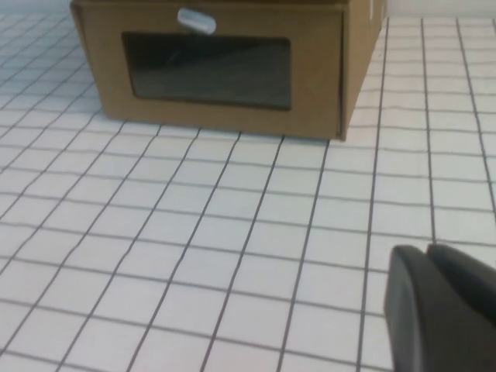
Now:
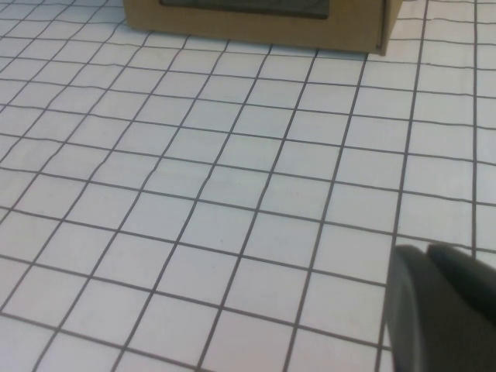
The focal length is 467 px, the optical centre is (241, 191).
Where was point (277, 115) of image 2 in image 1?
[247, 197]
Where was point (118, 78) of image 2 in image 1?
[94, 164]
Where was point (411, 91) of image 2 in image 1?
[371, 173]
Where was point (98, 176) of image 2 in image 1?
[71, 260]
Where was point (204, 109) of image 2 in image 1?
[177, 192]
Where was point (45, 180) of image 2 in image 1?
[18, 266]
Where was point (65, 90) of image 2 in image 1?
[41, 176]
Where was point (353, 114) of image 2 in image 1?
[319, 194]
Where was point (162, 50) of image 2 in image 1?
[137, 137]
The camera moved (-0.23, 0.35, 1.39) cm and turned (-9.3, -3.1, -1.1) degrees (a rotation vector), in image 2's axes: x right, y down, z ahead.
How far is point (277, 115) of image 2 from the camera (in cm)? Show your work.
Match in image 1: (247, 197)
Lens distortion: small
With the camera's turn undone = (247, 197) rotated by (9.3, 3.1, 1.1) degrees = (273, 121)
Shift in y = 121 - 115 = 6 px, too small to triangulate
Depth ≈ 41.6 cm
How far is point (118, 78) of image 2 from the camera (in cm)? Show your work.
Match in image 1: (94, 164)
Lens distortion: small
With the camera's turn undone = (94, 164) rotated by (9.3, 3.1, 1.1) degrees = (120, 85)
Shift in y = 85 - 78 = 7 px, too small to triangulate
Depth ≈ 48.3 cm
